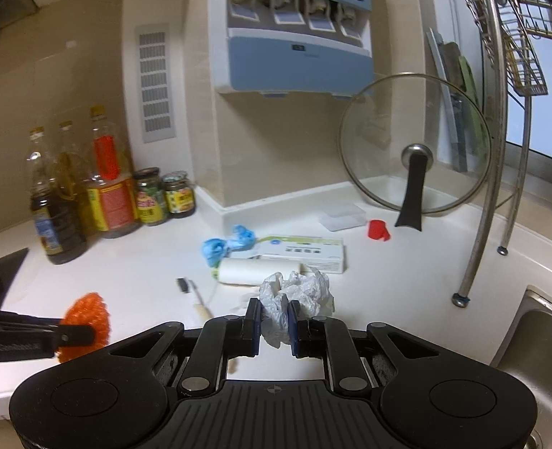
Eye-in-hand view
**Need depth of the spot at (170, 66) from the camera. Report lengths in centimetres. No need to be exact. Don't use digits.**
fifty-two centimetres

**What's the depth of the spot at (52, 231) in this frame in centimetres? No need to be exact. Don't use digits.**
forty centimetres

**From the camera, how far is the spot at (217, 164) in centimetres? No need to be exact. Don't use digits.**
forty-five centimetres

